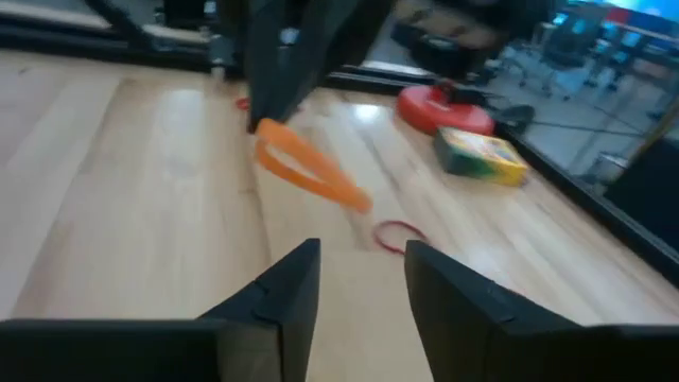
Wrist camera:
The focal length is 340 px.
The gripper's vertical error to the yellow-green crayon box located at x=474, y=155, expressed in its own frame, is 0.044 m down.
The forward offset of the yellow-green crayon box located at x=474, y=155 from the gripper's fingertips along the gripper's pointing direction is 0.294 m.
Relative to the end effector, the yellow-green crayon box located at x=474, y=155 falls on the right.
